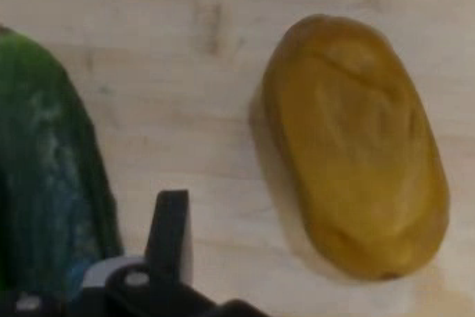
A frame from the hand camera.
<question>Answer right or left: where is the cucumber near (46, 159) relative to the potato near (355, 144) in the photo?
Options: right | left</question>
<answer>left</answer>
<question>Is the potato near (355, 144) narrow enough to fit between gripper fingers opened all the way to 3 inches?
Options: No | Yes</question>
<answer>Yes</answer>
